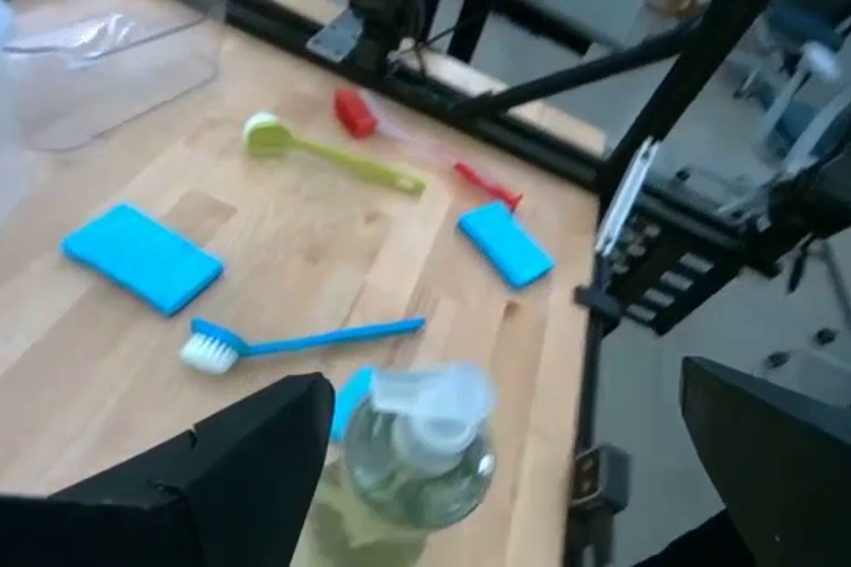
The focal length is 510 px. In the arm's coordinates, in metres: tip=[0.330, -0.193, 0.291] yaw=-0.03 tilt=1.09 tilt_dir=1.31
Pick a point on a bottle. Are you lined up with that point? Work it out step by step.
Bottle: at (416, 402)
Spot straight below the gripper: (373, 507)
Offset right in the image ≈ -0.002 m
Offset up in the image ≈ 0.019 m
Image right, in the arm's axes = (cos(yaw), sin(yaw)) = (cos(-0.03), sin(-0.03)) = (1.000, -0.030)
Image up, in the arm's axes = (-sin(yaw), cos(yaw)) = (0.030, 1.000)
Move = offset right * image right + offset up * image up = -0.002 * (1.000, -0.030) + 0.019 * (0.030, 1.000) = (-0.001, 0.019) m
Goal = tip + move = (0.330, -0.193) + (-0.001, 0.019) = (0.329, -0.174) m
Length of the move = sqrt((-0.001)^2 + 0.019^2) = 0.019 m
Lined up (within 0.02 m)? 0.019 < 0.02, so yes
